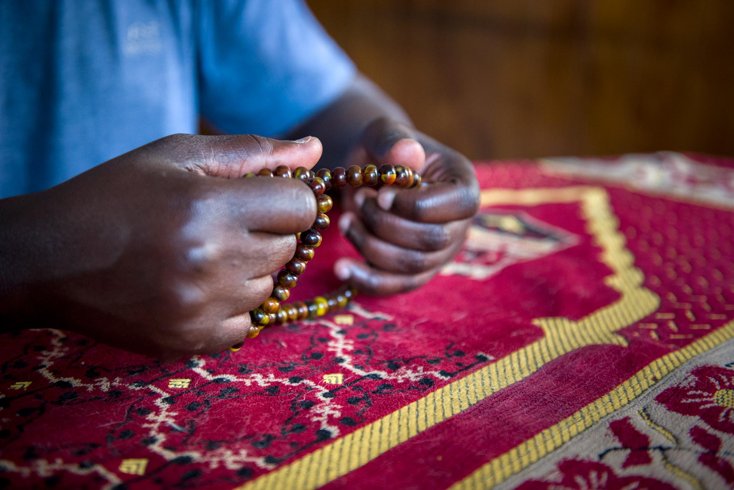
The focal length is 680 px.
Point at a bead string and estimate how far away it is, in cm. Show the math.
Location: (313, 240)
Edge pixels: (237, 350), (359, 166)
Apparent size = √((359 − 237)² + (350 − 166)²) = 221 px
Real size ≈ 10.0 cm
Distance from the camera = focal length × real size / apparent size = 680 × 10.0 / 221 = 30.8 cm
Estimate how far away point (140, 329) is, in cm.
27.1
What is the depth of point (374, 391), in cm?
30.1
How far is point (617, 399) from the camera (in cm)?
29.7
